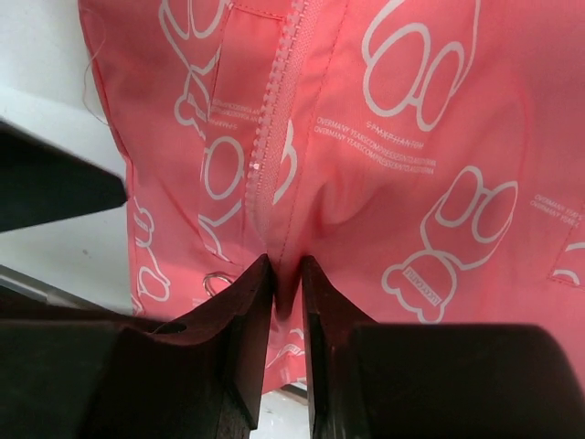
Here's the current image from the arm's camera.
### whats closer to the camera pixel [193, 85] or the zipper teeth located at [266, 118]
The zipper teeth located at [266, 118].

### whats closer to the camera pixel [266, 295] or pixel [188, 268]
Pixel [266, 295].

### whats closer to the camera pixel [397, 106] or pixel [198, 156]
Pixel [397, 106].

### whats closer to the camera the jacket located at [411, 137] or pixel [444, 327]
Pixel [444, 327].

